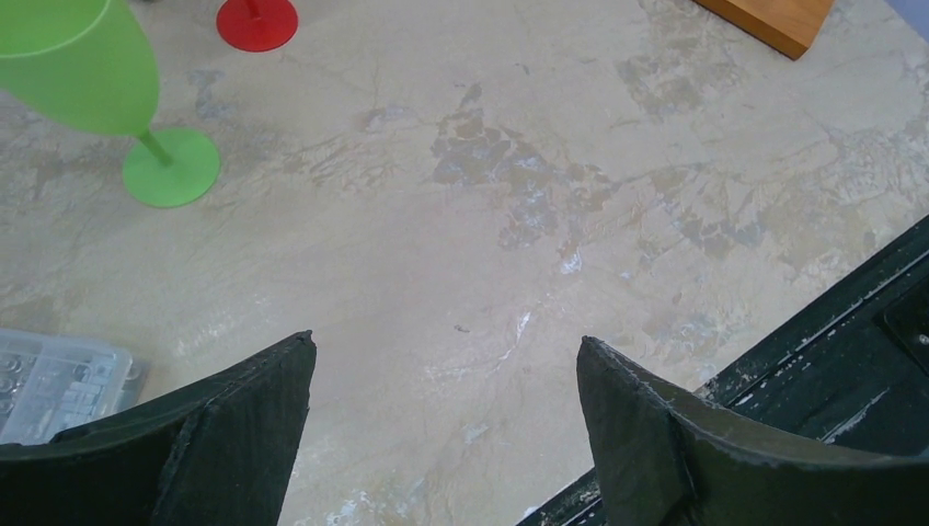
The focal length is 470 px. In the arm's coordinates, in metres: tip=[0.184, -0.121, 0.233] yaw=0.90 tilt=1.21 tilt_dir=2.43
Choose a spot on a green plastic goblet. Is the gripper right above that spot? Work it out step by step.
Green plastic goblet: at (79, 68)
Going straight down, the gripper lands at: (428, 403)
Error right in the picture ~ -0.189 m
Error up in the picture ~ 0.153 m
Picture right, in the arm's axes = (cos(yaw), sin(yaw)) = (cos(0.90), sin(0.90)) = (0.622, 0.783)
Picture up, in the arm's axes = (-sin(yaw), cos(yaw)) = (-0.783, 0.622)
Move = error right * picture right + error up * picture up = -0.189 * (0.622, 0.783) + 0.153 * (-0.783, 0.622) = (-0.237, -0.053) m
New position = tip + move = (0.184, -0.121) + (-0.237, -0.053) = (-0.053, -0.174) m
Length of the move = sqrt((-0.237)**2 + (-0.053)**2) = 0.243 m
Lined up (within 0.02 m)? 0.243 >= 0.02, so no
